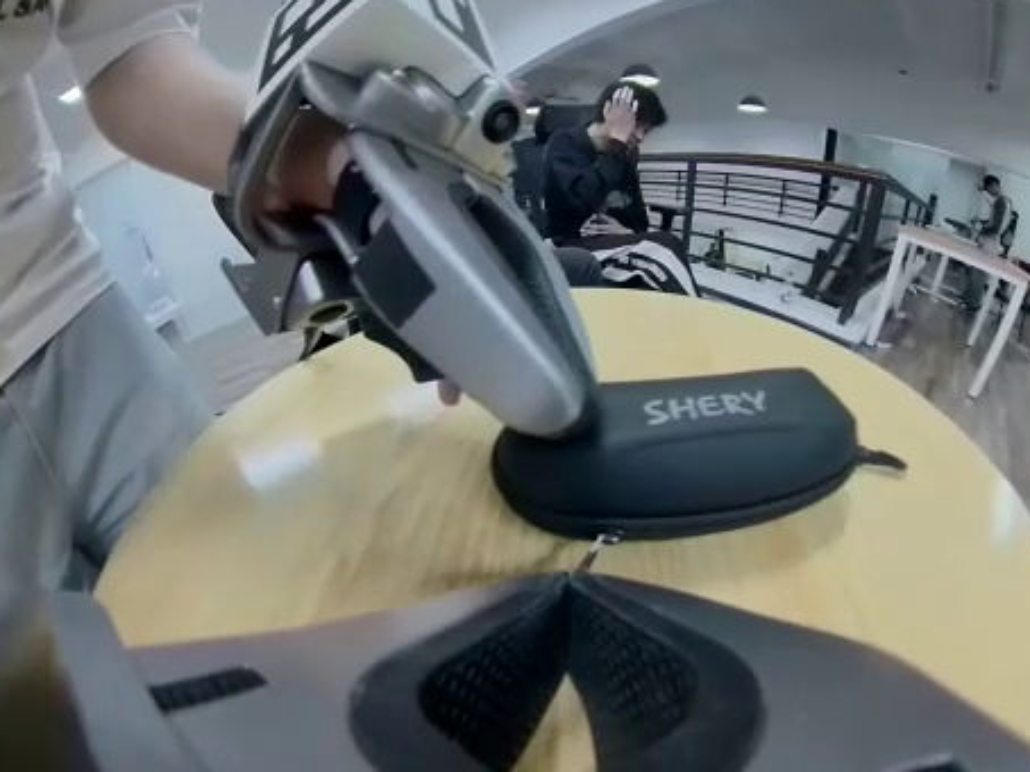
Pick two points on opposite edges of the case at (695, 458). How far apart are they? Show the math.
Physical span ≈ 6.5 cm
Endpoints: (689, 379), (702, 532)
Span in pixels = sqrt((702 - 689)^2 + (532 - 379)^2) = 154 px
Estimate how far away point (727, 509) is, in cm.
12.8
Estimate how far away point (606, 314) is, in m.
0.34
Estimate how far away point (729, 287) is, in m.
2.33
